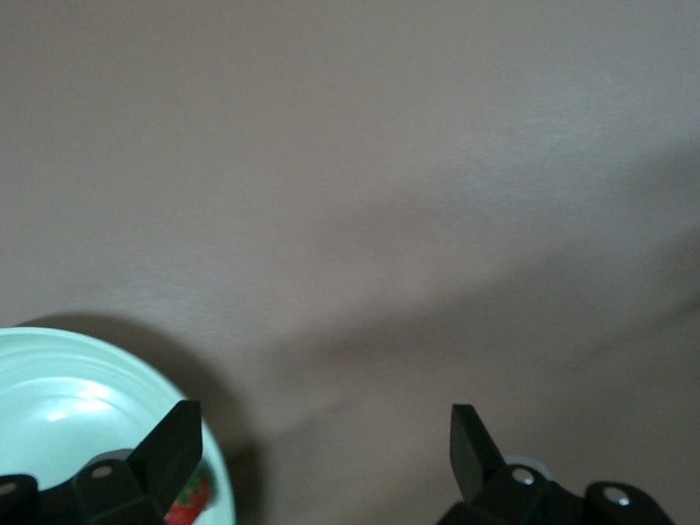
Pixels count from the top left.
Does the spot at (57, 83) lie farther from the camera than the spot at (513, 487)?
Yes
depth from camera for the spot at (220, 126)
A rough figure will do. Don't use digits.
Twenty-three centimetres
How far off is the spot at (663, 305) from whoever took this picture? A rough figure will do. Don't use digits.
Twenty-four centimetres
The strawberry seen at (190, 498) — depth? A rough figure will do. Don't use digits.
Twenty centimetres
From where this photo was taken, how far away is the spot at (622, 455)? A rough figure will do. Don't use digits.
Twenty-four centimetres
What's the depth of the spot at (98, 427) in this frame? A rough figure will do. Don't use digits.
Twenty-two centimetres
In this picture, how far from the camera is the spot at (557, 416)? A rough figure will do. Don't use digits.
Twenty-four centimetres
